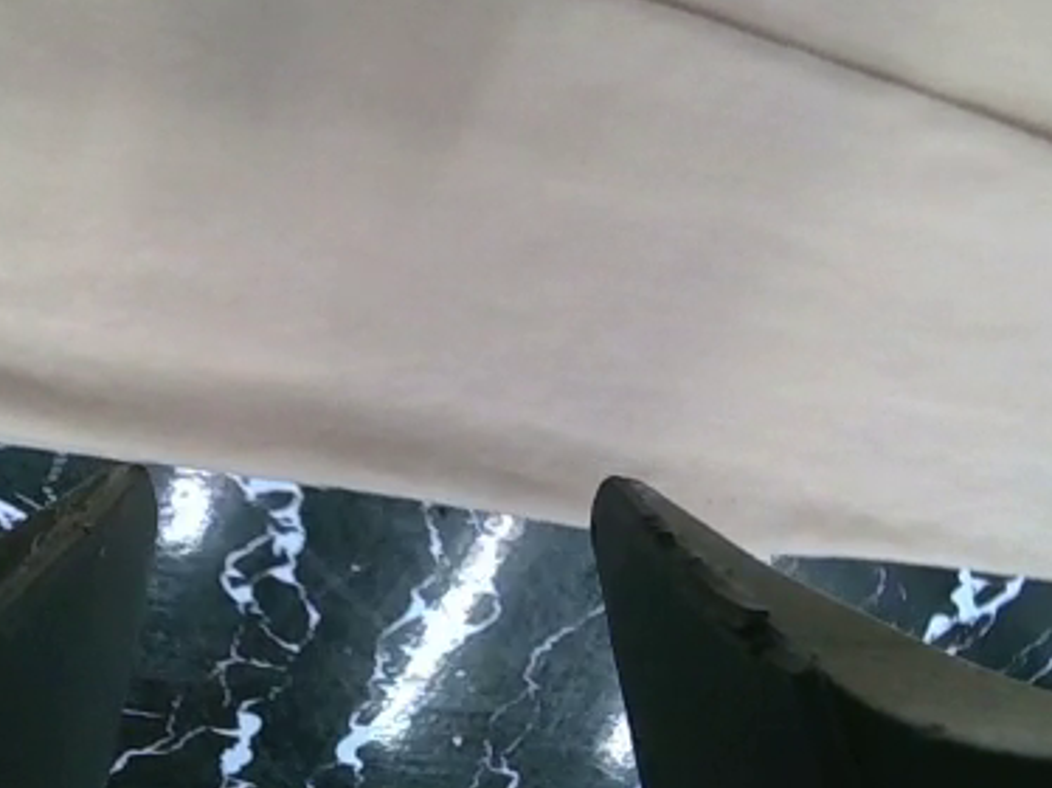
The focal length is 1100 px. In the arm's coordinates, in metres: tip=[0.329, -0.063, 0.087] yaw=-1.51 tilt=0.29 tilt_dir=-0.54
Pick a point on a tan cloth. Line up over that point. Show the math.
Tan cloth: pixel (673, 83)
Going straight down, the gripper lands at: (313, 232)
Error right in the picture ≈ 0.066 m
Error up in the picture ≈ 0.027 m
Picture right, in the arm's axes = (cos(yaw), sin(yaw)) = (cos(-1.51), sin(-1.51)) = (0.061, -0.998)
Picture up, in the arm's axes = (-sin(yaw), cos(yaw)) = (0.998, 0.061)
Move = error right × picture right + error up × picture up = 0.066 × (0.061, -0.998) + 0.027 × (0.998, 0.061) = (0.031, -0.064) m
New position = tip + move = (0.329, -0.063) + (0.031, -0.064) = (0.360, -0.127) m
Distance to move = √(0.031² + (-0.064)²) = 0.071 m
Lined up already (within 0.02 m)? 0.071 ≥ 0.02, so no
